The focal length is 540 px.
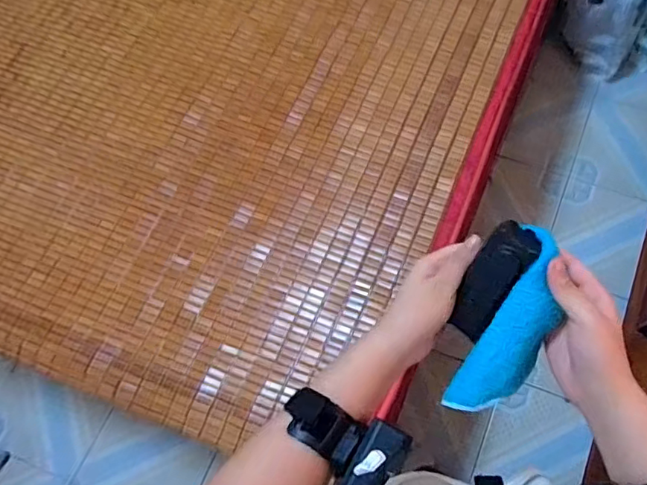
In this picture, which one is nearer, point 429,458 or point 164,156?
point 164,156

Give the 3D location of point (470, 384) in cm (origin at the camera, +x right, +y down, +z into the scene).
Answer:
(12.7, 12.2, 44.1)

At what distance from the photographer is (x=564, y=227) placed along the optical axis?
141.3cm

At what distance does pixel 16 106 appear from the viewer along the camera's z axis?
4.208 ft

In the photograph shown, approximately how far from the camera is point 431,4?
45.29 inches

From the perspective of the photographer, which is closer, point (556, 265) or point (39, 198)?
point (556, 265)

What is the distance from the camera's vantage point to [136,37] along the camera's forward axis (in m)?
1.278

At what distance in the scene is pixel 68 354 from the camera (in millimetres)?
1022

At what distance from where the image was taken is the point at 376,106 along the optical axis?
108.8 cm

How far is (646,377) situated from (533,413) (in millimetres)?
284

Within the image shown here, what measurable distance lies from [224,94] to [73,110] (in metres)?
0.311

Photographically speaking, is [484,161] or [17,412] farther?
[17,412]

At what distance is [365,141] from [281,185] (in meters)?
0.182

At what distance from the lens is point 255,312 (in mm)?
980

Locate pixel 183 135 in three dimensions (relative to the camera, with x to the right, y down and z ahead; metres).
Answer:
(-0.262, -0.214, 1.157)

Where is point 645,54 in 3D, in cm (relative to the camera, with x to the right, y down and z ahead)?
(101.2, -59.6, 151.3)

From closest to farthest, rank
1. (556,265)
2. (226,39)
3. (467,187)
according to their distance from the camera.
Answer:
(556,265) < (467,187) < (226,39)

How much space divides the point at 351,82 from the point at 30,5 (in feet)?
2.587

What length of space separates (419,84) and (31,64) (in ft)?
2.763

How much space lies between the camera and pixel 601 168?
147.5 centimetres

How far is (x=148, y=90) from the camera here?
1.220 meters

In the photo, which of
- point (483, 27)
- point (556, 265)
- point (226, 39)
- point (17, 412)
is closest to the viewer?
point (556, 265)

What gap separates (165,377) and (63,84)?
69.6 centimetres
